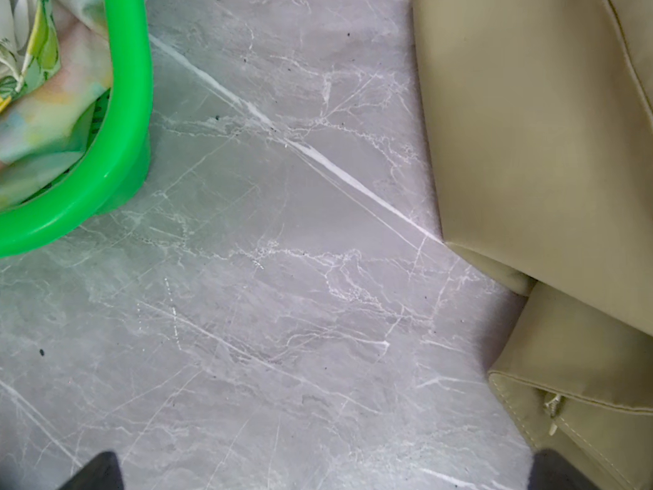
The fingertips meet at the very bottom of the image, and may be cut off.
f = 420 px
<question>How far the fingers are from the green basket at column 102, row 181? Answer in a sentence.</question>
<answer>Distance is 13.1cm.</answer>
